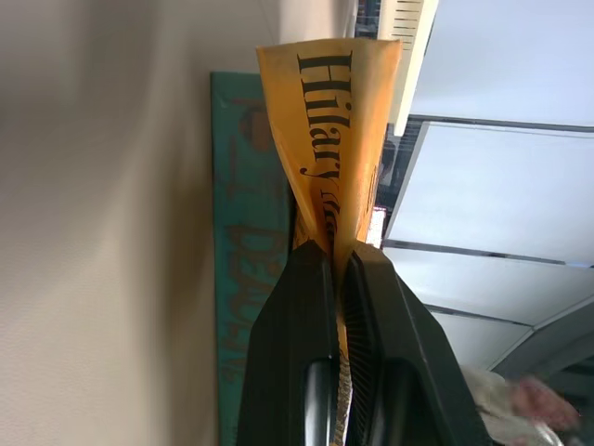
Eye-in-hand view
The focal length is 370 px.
farthest of pixel (86, 386) and pixel (234, 341): Pixel (234, 341).
pixel (150, 266) to pixel (102, 235) dist: 0.9 inches.
range to pixel (134, 171): 3.7 inches.
pixel (314, 215) z distance from camera: 3.6 inches.
depth at pixel (150, 266): 4.2 inches.
3D dist pixel (234, 341) to pixel (127, 369): 2.6 inches.
pixel (127, 369) depth estimate: 4.1 inches.
